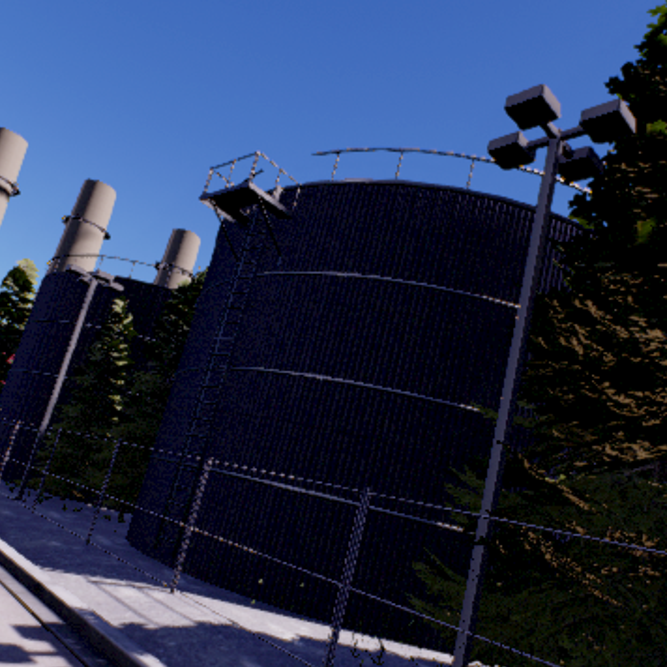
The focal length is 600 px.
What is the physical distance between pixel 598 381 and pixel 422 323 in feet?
23.7

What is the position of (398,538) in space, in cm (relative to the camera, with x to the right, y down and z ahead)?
(162, 520, 1477)

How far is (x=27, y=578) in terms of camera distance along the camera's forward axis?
427 inches

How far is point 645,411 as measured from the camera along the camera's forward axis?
8360 mm

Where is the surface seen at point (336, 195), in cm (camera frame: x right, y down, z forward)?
(6, -410, 1855)

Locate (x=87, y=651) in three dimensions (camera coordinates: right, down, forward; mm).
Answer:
(-3445, 4447, 7976)

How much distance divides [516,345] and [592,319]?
60.3 inches

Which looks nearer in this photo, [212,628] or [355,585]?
[212,628]

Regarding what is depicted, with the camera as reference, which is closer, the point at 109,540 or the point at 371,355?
the point at 371,355

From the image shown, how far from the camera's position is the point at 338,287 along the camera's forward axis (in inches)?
682

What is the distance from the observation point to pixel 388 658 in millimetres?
12043

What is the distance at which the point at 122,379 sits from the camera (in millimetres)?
28373

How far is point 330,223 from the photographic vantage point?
18246 millimetres

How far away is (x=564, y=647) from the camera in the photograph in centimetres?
851

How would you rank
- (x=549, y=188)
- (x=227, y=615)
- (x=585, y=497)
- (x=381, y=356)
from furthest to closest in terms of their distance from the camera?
1. (x=381, y=356)
2. (x=227, y=615)
3. (x=549, y=188)
4. (x=585, y=497)

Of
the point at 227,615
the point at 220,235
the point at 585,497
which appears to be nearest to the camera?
the point at 585,497

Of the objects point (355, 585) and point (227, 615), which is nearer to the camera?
point (227, 615)

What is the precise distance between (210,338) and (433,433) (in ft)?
26.9

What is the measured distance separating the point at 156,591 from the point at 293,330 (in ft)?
25.8

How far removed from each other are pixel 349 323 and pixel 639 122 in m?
8.20

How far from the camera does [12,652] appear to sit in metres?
7.40

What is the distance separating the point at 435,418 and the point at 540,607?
21.9ft

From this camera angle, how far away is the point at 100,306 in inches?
1305
